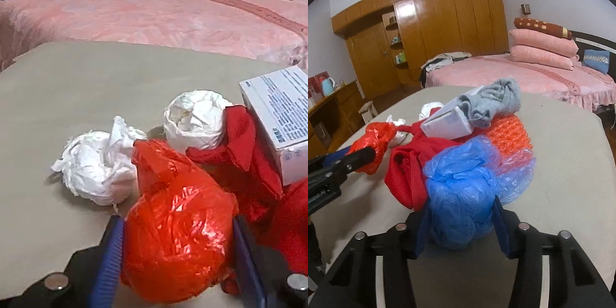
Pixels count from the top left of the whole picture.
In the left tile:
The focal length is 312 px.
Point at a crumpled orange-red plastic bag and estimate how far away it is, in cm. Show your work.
Position in the image: (175, 237)
Opposite edges: (125, 217), (232, 230)
Apparent size = √((232 − 125)² + (230 − 217)²) = 108 px
True size ≈ 4.1 cm
Distance from the camera = focal length × true size ÷ apparent size = 312 × 4.1 ÷ 108 = 11.8 cm
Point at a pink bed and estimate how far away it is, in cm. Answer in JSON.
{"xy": [175, 20], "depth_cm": 74.5}
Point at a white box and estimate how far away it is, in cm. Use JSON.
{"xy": [302, 126], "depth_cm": 18.1}
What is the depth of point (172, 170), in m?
0.130
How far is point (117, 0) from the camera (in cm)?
91.7
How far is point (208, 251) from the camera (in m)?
0.106
